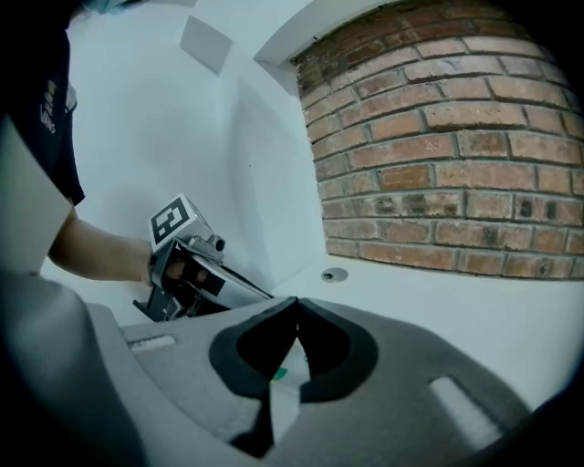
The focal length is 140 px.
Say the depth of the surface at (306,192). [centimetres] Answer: 38.9 cm.
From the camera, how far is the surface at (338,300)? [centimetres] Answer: 24.3 cm.
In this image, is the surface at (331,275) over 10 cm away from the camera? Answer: Yes.
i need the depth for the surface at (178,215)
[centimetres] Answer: 13.6 cm.
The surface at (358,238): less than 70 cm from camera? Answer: Yes.
